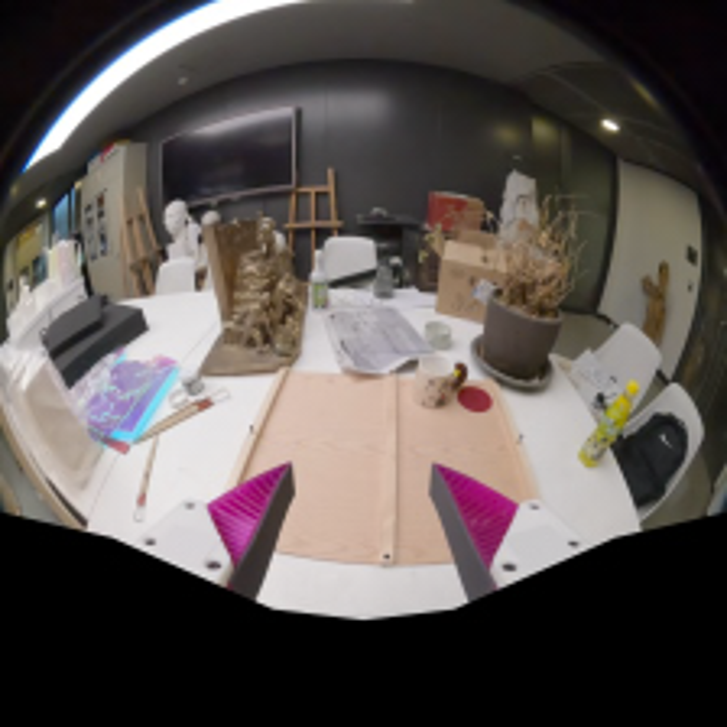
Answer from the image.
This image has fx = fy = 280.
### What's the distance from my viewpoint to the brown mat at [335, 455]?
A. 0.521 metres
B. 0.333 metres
A

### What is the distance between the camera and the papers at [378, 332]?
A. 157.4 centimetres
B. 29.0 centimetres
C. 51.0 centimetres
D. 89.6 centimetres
D

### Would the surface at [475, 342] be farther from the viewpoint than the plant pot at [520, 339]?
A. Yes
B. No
A

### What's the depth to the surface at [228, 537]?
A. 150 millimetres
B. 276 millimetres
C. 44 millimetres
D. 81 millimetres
D

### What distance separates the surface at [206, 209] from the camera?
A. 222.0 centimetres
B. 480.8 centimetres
A

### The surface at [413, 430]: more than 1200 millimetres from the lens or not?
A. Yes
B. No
B

